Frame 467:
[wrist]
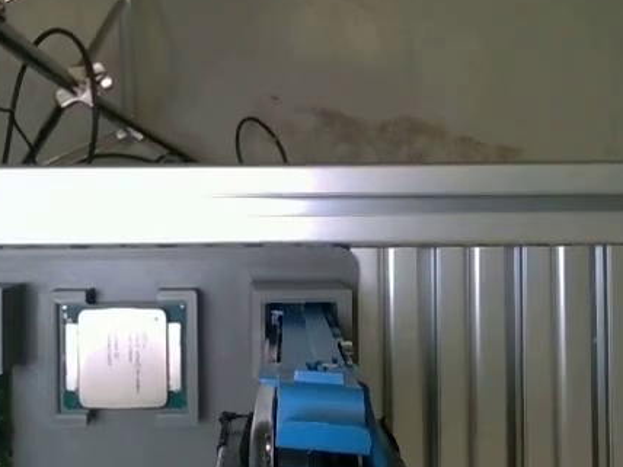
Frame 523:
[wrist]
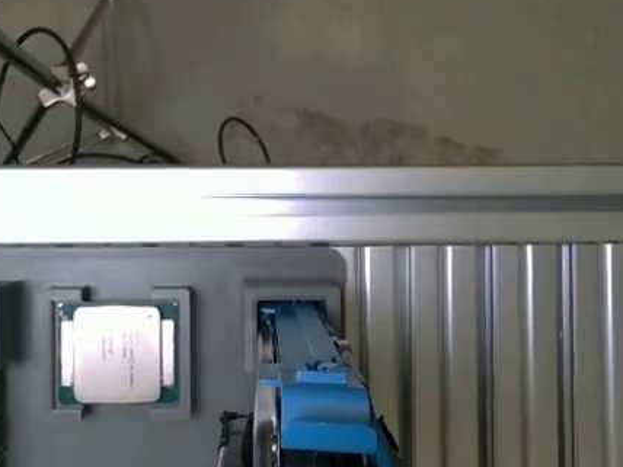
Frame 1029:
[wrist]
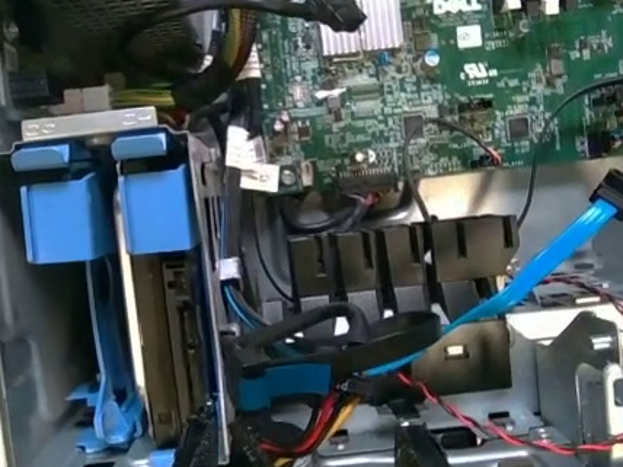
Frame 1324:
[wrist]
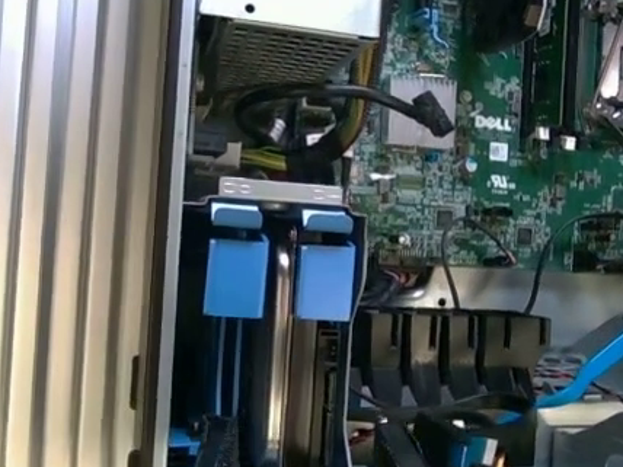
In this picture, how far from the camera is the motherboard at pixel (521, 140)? Approx. 38.7 cm
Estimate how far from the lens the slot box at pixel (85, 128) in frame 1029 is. Approx. 17.9 cm
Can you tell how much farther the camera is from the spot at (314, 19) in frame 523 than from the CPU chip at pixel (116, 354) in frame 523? Approx. 87.4 cm
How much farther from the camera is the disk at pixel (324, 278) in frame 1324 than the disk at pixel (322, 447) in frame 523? 10.1 cm
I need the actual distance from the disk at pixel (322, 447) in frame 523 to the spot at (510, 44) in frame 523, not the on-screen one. Approx. 121.4 cm
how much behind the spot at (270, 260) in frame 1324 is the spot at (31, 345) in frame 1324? Approx. 11.4 cm
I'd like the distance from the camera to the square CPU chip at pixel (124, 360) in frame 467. Approx. 23.5 cm
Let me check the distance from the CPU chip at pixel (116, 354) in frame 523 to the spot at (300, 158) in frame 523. Approx. 89.5 cm
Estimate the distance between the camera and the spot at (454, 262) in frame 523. Approx. 28.7 cm
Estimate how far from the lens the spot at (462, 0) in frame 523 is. Approx. 116.1 cm
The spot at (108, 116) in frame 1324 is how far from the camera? Approx. 33.2 cm
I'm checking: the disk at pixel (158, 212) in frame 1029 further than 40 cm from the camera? No
